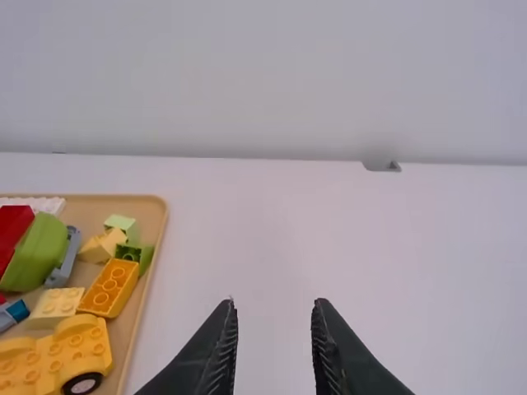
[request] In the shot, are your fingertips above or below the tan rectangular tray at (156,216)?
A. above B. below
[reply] B
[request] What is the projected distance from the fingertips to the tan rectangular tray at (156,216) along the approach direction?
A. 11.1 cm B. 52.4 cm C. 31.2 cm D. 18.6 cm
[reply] C
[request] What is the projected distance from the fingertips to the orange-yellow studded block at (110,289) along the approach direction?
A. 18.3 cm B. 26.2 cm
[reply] A
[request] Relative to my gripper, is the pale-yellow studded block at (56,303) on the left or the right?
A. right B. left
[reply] B
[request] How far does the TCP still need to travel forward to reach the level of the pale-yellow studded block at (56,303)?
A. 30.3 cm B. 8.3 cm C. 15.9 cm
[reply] C
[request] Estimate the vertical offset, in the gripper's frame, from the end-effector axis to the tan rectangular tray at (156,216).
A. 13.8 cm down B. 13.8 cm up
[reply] A
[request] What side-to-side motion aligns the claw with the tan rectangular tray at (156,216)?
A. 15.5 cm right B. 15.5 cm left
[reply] B
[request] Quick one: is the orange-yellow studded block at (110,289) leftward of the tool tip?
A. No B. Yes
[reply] B
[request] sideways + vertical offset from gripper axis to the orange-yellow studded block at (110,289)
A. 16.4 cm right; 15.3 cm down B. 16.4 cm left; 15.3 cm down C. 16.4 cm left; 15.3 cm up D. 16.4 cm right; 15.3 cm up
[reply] B
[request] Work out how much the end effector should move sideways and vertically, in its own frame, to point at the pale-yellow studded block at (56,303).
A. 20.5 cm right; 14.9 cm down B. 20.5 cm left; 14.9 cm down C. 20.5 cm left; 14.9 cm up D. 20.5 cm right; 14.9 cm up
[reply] B
